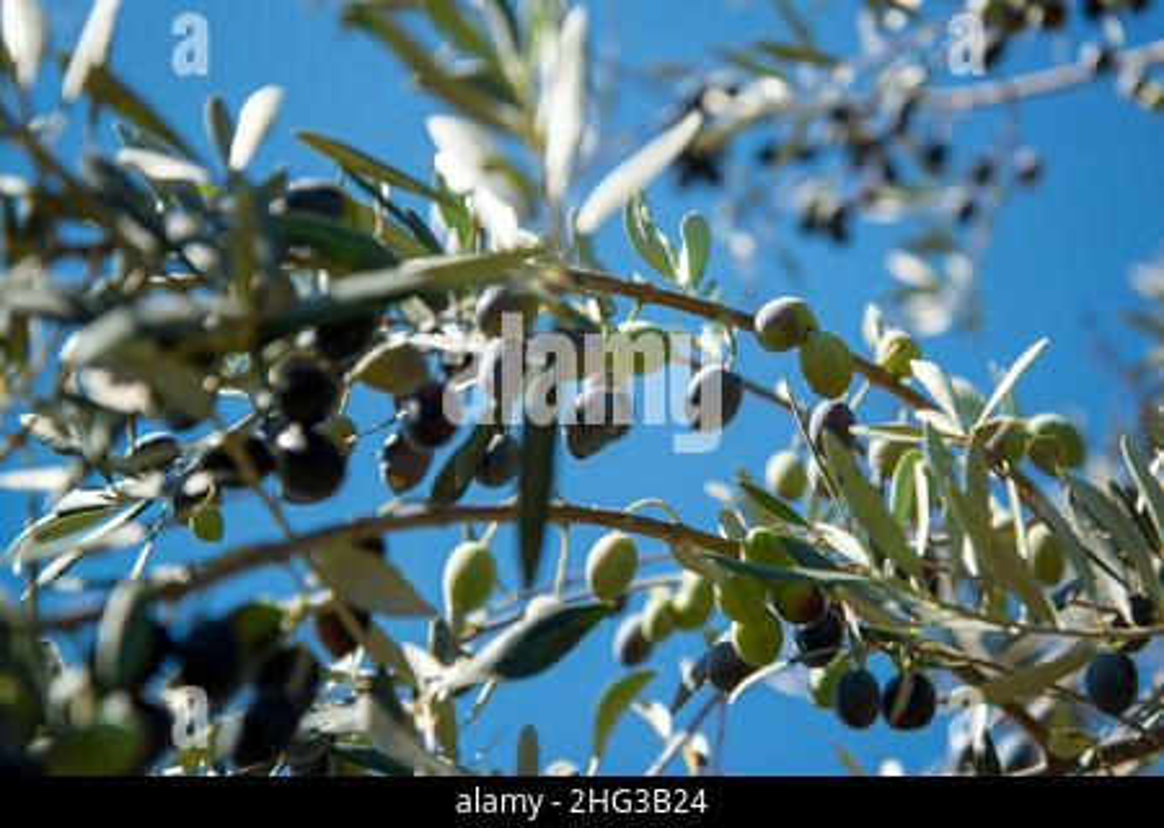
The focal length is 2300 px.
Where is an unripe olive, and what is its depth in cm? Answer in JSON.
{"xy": [469, 575], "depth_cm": 74.9}
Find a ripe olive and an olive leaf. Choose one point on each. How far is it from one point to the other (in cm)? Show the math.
Ripe olive: pixel (265, 728), depth: about 59.9 cm
Olive leaf: pixel (528, 645), depth: about 63.1 cm
Offset across the image: about 7.0 cm
Depth offset = 63.1 - 59.9 = 3.2 cm
Total distance = sqrt(offset across the image^2 + depth offset^2) = sqrt(7.0^2 + 3.2^2) = 7.7 cm
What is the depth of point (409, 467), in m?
0.737
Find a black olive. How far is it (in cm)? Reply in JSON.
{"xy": [210, 661], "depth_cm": 56.5}
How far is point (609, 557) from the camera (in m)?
0.797
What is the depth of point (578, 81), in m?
0.584
